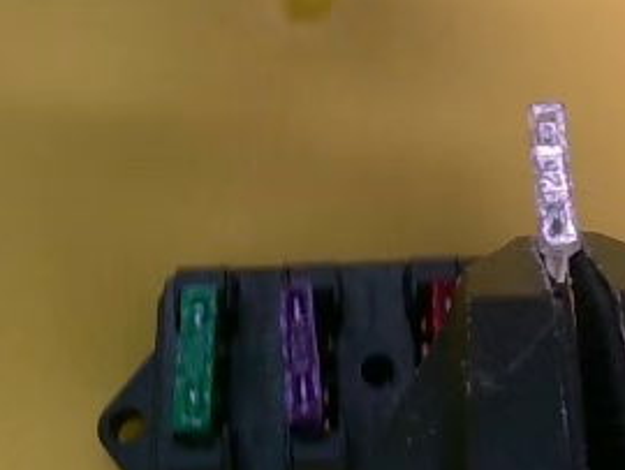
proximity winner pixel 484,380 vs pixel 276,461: Pixel 484,380
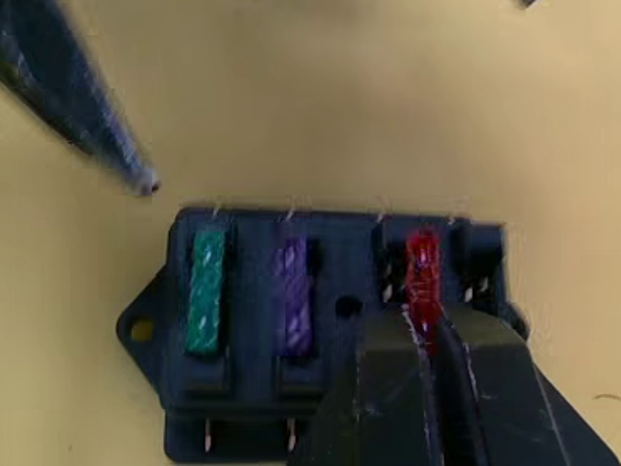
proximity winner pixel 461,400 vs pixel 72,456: Pixel 461,400
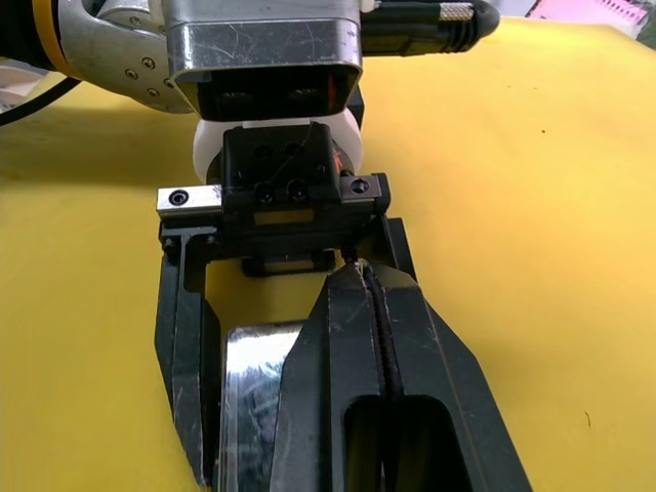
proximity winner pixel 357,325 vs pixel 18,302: Pixel 357,325
